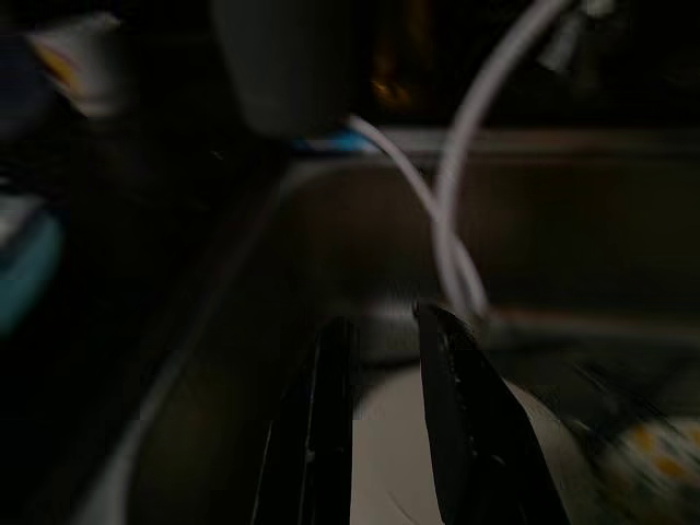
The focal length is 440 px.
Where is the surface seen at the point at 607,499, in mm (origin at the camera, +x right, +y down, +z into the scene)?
(180, 169, 305)

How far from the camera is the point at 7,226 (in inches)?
10.19

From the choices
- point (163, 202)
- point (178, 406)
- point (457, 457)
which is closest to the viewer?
point (457, 457)

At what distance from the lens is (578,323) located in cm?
39.5

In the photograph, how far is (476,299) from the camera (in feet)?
1.035

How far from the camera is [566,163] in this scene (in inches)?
12.33

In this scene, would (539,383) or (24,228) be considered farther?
(539,383)

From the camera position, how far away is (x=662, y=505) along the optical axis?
0.299 metres

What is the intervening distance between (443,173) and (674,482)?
0.273 m

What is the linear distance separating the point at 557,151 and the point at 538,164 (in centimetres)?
1.5

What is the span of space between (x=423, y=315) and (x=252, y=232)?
242 millimetres

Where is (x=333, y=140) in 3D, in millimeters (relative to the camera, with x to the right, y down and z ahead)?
(-14, -97, 368)

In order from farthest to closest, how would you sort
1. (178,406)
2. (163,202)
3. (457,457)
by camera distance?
(163,202)
(178,406)
(457,457)

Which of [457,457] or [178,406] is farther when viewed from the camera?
[178,406]

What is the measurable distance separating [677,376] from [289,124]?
1.257 ft

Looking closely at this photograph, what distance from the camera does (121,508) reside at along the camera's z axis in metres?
0.191

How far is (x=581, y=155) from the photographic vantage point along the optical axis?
31.0 cm

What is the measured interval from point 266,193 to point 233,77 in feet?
0.300

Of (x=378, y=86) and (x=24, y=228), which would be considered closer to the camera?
(x=24, y=228)

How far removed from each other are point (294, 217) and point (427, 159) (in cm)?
11.7

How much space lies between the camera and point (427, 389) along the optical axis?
3.53 inches

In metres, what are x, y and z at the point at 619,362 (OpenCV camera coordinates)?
(0.236, 0.093, 0.383)

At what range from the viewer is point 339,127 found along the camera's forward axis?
37.0 centimetres
